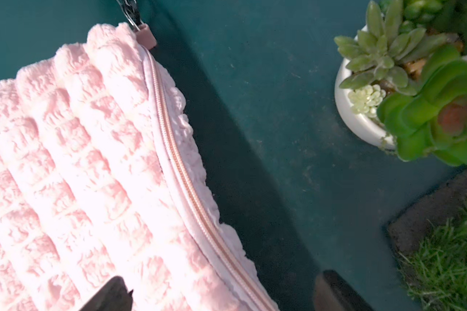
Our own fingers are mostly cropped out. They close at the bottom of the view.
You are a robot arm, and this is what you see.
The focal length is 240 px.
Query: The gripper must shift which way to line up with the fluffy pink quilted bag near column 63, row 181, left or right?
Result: Left.
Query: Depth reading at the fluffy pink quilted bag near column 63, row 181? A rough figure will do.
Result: 0.15 m.
